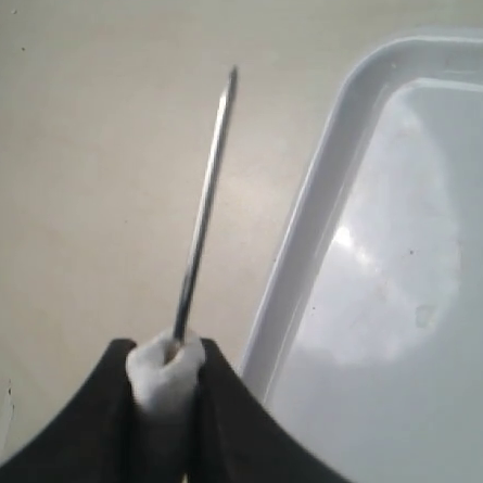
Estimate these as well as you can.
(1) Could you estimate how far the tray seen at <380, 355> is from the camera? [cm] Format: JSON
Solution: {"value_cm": 20.8}
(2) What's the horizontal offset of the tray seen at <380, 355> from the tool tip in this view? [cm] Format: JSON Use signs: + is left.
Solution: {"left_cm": -8.4}
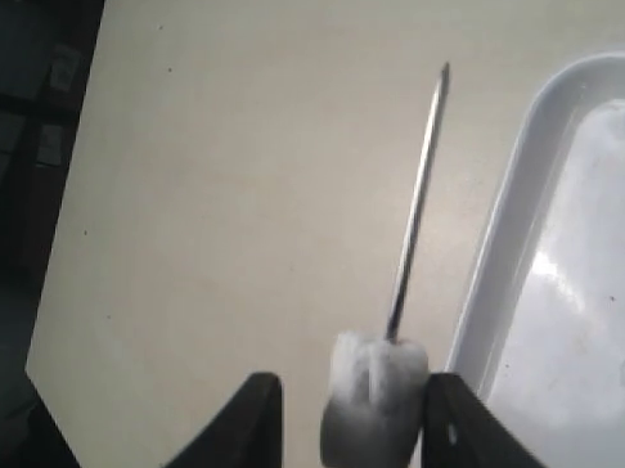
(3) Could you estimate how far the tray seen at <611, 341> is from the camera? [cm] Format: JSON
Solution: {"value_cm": 21.0}
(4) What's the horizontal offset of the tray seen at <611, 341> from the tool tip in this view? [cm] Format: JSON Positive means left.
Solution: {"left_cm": -8.5}
